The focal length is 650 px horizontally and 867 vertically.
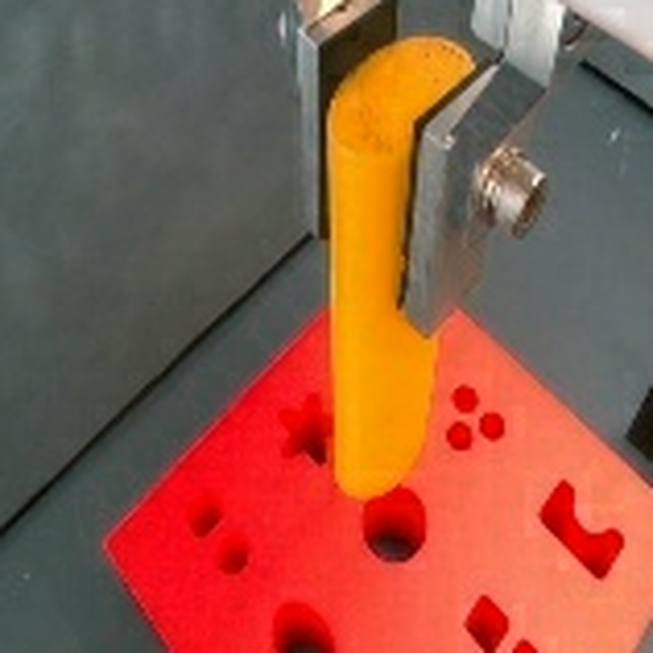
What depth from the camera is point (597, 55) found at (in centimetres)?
60.5

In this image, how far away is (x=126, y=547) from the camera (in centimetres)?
34.8

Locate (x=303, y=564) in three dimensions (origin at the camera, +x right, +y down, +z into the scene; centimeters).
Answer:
(-1.2, 9.5, 34.0)

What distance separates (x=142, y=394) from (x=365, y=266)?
0.347 meters

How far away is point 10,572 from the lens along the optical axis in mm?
396

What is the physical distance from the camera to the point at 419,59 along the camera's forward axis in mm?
136

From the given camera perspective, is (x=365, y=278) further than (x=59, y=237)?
No

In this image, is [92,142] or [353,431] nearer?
[353,431]

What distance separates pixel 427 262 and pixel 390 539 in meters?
0.291

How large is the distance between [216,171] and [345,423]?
0.311 m

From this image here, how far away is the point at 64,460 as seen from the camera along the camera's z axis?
1.379 feet

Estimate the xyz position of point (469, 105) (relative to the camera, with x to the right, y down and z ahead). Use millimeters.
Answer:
(24, -27, 108)

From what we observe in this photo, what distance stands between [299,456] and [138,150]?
0.601ft

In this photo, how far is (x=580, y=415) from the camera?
43.2cm

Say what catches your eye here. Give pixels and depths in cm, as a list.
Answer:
- red block (407, 568): 33.7 cm

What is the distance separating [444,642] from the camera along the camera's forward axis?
318 millimetres

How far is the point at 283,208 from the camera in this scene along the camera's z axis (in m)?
0.496

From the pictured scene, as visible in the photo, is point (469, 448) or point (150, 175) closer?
point (469, 448)
